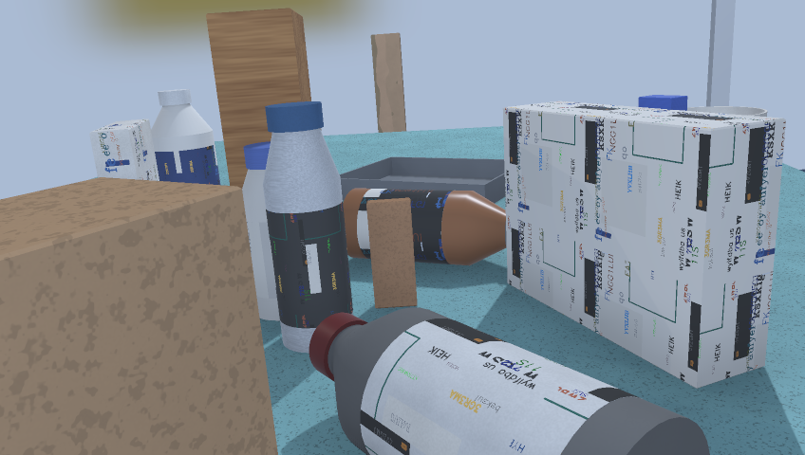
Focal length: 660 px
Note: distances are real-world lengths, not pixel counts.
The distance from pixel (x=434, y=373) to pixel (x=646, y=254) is 6.0 inches.
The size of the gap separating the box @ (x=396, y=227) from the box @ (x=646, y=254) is 2.6 inches.
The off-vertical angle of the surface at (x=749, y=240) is 0°.
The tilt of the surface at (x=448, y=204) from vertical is 53°.
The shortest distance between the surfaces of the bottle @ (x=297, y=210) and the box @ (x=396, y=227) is 1.1 inches.
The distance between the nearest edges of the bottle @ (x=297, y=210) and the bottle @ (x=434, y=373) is 2.2 inches.
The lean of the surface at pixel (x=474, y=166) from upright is 0°.
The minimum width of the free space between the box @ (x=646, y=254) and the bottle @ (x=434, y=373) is 3.7 inches.
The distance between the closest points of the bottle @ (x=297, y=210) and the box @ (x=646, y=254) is 4.6 inches.
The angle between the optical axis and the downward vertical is 75°.
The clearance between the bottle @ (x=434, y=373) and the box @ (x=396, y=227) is 4.1 inches.
